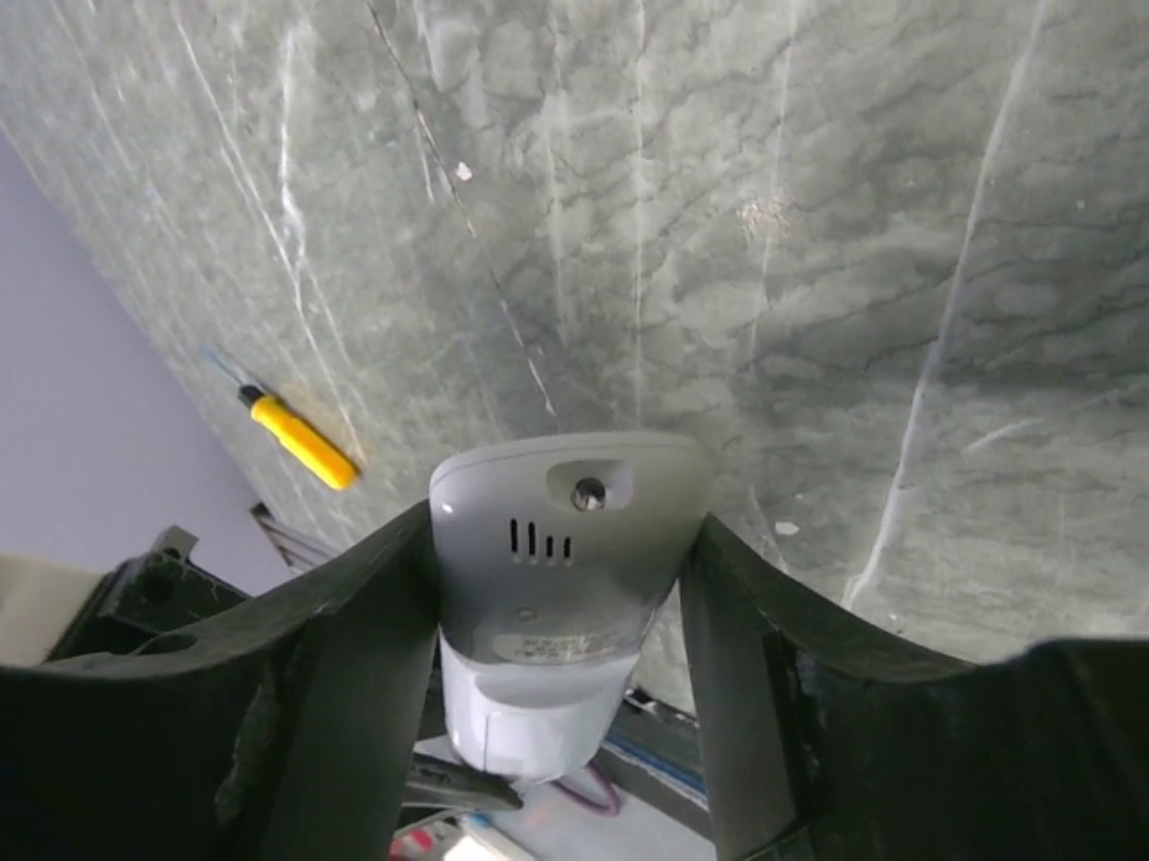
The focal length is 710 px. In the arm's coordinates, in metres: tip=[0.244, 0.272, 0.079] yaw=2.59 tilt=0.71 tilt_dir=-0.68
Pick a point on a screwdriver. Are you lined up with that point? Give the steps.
Screwdriver: at (289, 429)
Where the gripper would land if lowered vertically: (562, 514)
Offset right in the picture ≈ -0.277 m
Offset up in the picture ≈ -0.191 m, after correcting for the viewing angle (in raw pixels, the point is above the landing spot)
Picture right, in the arm's axes = (cos(yaw), sin(yaw)) = (cos(2.59), sin(2.59)) = (-0.852, 0.524)
Picture up, in the arm's axes = (-sin(yaw), cos(yaw)) = (-0.524, -0.852)
Move = offset right * picture right + offset up * picture up = -0.277 * (-0.852, 0.524) + (-0.191) * (-0.524, -0.852) = (0.336, 0.018) m
New position = tip + move = (0.244, 0.272) + (0.336, 0.018) = (0.580, 0.290) m
Distance to move = sqrt(0.336^2 + 0.018^2) = 0.336 m
Lined up (within 0.02 m)? 0.336 >= 0.02, so no
